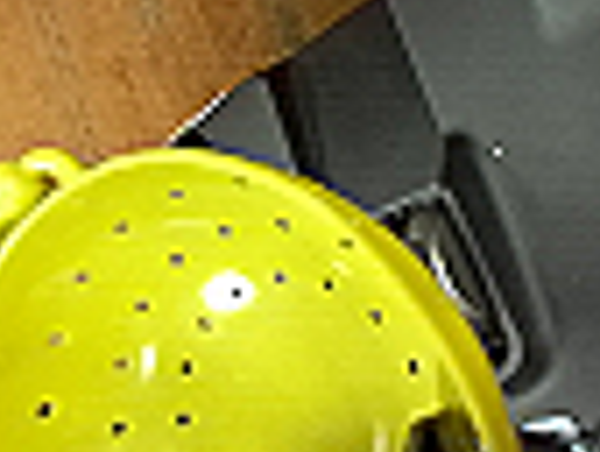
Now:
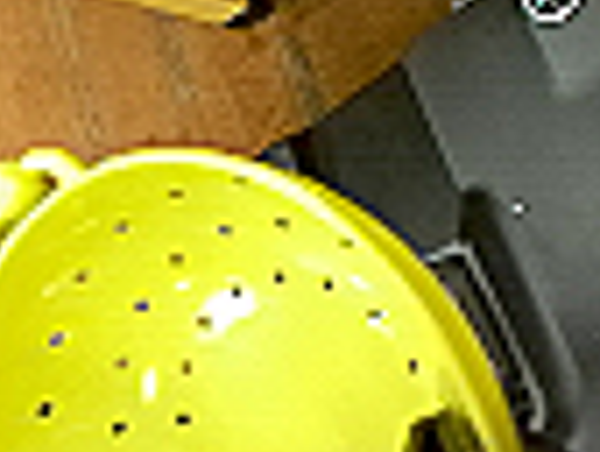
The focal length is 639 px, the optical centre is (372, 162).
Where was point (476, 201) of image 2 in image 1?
[456, 144]
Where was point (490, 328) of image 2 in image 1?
[470, 272]
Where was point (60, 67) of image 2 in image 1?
out of view
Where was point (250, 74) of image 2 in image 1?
out of view
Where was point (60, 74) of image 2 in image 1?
out of view
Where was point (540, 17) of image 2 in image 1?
out of view
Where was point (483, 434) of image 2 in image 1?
on the gripper
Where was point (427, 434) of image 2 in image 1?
on the gripper
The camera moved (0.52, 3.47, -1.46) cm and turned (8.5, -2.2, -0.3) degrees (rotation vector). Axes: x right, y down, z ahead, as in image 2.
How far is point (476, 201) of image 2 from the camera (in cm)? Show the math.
Same point in image 1: (456, 144)
Lens distortion: small
With the camera's turn undone = (456, 144) rotated by (-8.5, 2.2, 0.3) degrees = (482, 240)
Disparity in y = 240 - 201 = 39 px
Pixels from centre = 240 - 162 = 78 px
Depth = (focal length × move down - pixels from centre × move ahead) / disparity = (639 × 3.47 - 78 × (-1.46)) / 39 = (2217.33 - (-113.88)) / 39 = 2331.21 / 39 = 59.8 cm
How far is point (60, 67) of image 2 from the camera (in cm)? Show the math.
Same point in image 1: out of view, so can't triangulate
Estimated depth ≈ 153.6 cm
